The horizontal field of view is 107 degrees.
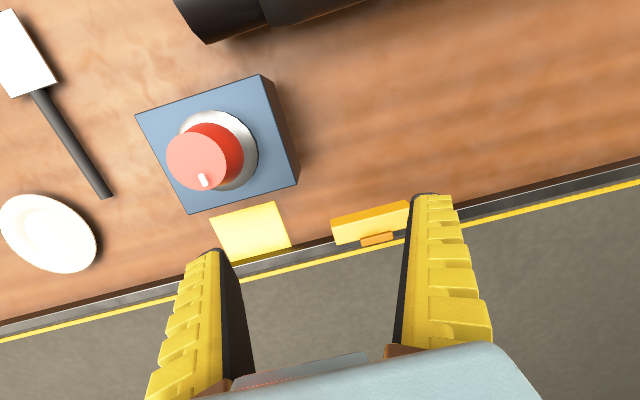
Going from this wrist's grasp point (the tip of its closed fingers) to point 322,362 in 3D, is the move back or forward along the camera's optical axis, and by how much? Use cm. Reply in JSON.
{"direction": "back", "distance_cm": 8.7}

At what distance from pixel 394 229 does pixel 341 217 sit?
6.0 centimetres

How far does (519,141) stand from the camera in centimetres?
33.8

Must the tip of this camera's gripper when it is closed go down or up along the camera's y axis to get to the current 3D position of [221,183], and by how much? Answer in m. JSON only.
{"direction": "up", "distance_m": 0.040}

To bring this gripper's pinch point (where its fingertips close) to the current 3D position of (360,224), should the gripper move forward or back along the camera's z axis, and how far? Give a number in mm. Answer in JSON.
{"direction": "forward", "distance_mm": 119}

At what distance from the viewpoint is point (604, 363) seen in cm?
178.6

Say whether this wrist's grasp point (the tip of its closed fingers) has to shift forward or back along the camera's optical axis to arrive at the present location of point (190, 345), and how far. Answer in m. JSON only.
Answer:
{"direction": "back", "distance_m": 0.064}

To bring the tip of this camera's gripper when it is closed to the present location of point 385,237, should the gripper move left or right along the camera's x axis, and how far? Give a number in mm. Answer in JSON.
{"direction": "right", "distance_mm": 71}

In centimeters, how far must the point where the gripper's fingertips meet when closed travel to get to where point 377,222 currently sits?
13.4

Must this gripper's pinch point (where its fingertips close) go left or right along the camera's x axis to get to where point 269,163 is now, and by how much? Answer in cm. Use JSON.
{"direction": "left", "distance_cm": 5.6}

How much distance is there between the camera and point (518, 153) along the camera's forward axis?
1.130 feet

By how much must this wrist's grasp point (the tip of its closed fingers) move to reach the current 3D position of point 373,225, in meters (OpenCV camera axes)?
(0.059, 0.003, 0.120)

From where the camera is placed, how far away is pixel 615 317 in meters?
1.62

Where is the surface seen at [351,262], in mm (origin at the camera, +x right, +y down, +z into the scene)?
(190, 376, 1427)

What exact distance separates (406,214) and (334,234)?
3.16 inches

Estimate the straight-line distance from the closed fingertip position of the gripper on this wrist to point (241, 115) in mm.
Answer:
175

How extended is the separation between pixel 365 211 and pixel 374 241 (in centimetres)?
3.6

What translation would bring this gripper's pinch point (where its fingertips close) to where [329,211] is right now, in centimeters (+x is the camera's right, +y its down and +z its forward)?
(1.5, -0.7, 23.6)

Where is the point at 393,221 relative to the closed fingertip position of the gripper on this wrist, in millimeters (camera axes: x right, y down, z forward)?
(80, -2, 118)

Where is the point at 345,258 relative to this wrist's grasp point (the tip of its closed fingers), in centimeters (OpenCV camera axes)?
(15.3, 32.5, 127.8)
